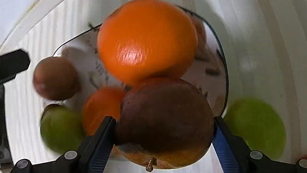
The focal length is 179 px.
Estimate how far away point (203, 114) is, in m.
0.091
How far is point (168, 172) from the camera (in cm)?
17.8
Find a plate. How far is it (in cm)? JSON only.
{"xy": [223, 61], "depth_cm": 14.0}
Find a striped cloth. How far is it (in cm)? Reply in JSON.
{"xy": [279, 7], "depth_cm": 14.8}
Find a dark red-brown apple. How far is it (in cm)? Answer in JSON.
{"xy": [166, 111], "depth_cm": 8.8}
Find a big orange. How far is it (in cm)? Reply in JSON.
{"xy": [146, 40], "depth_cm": 12.0}
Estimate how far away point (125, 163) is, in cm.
20.2
